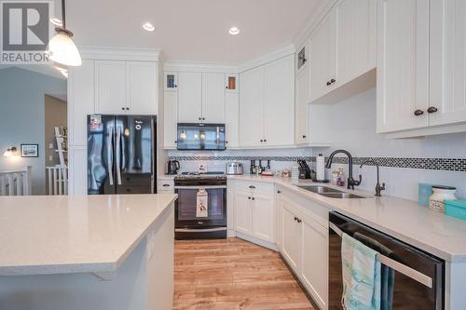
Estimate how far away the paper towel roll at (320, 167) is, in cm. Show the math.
Endpoints: (320, 154), (320, 180)
Actual span ≈ 31.6 cm
Apparent span = 180 - 154 = 26 px
Focal length ≈ 210 px
Distance from the camera = focal length × actual span / apparent span = 210 × 31.6 / 26 = 255.2 cm
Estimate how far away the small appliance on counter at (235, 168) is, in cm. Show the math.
Endpoints: (226, 168), (243, 168)
Actual span ≈ 27.1 cm
Apparent span = 243 - 226 = 17 px
Distance from the camera = focal length × actual span / apparent span = 210 × 27.1 / 17 = 334.8 cm
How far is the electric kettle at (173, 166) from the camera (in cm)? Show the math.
Endpoints: (173, 159), (173, 174)
Actual span ≈ 24.3 cm
Apparent span = 174 - 159 = 15 px
Distance from the camera = focal length × actual span / apparent span = 210 × 24.3 / 15 = 340.2 cm
